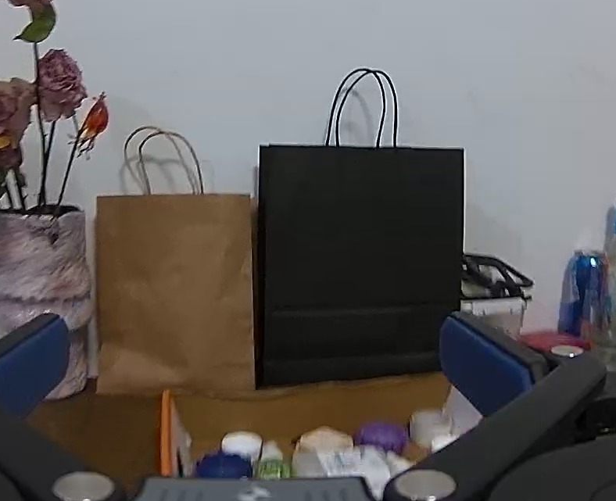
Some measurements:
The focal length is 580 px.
Q: Between pixel 606,330 and pixel 270,406, what's closest to the camera?
A: pixel 270,406
Q: Along the viewing direction, how far away is pixel 312,54 in cm? Number only.
A: 76.9
Q: Tell me the distance between pixel 493,84 and pixel 385,279. (Unit: cm) Number only.
A: 34.8
